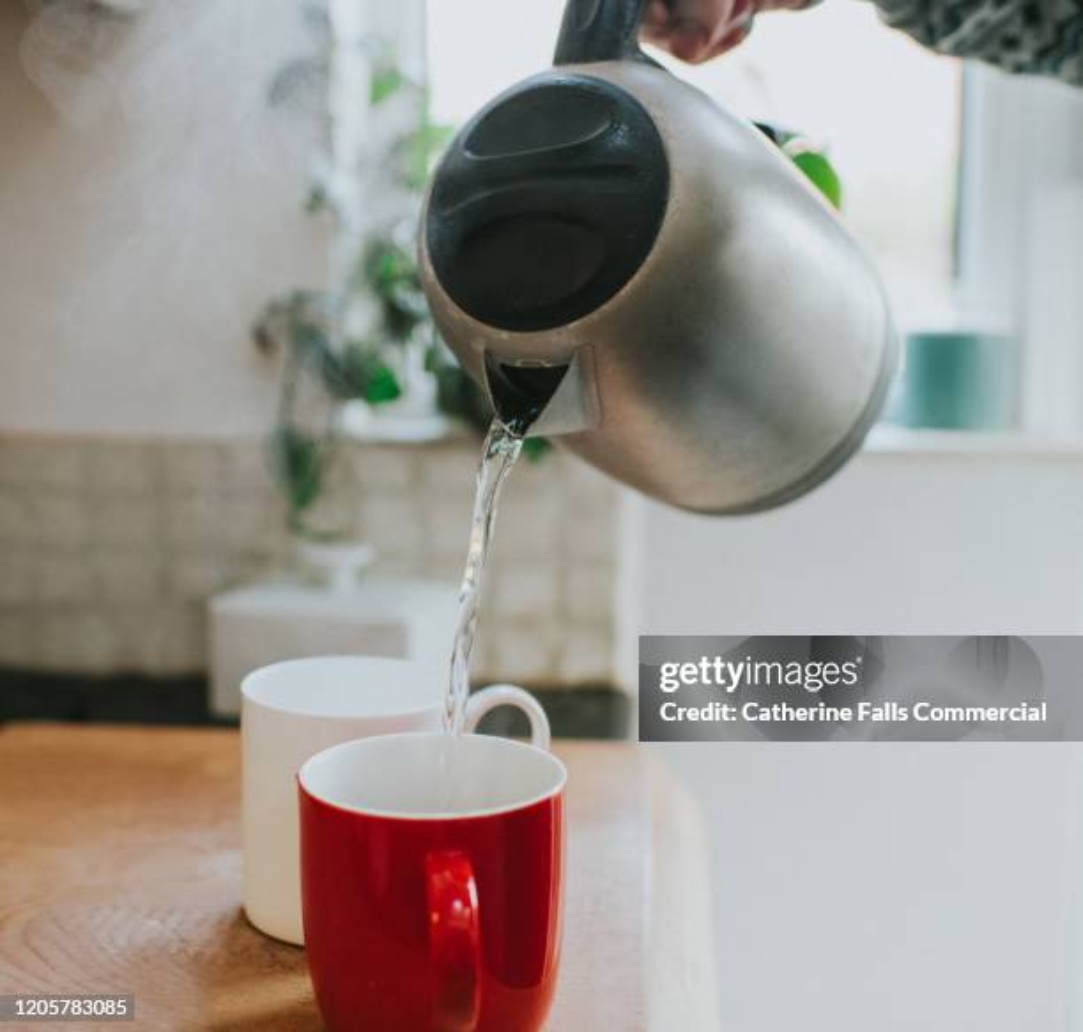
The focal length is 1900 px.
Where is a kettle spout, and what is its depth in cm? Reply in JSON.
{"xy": [544, 395], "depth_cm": 74.9}
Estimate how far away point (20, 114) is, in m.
1.24
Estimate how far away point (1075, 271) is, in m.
1.38
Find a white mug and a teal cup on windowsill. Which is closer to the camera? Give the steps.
White mug: pixel (312, 728), depth ≈ 75.5 cm
Teal cup on windowsill: pixel (956, 381), depth ≈ 137.7 cm
Compare the depths: 75.5 < 137.7
Closer: white mug
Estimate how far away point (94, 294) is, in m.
1.31
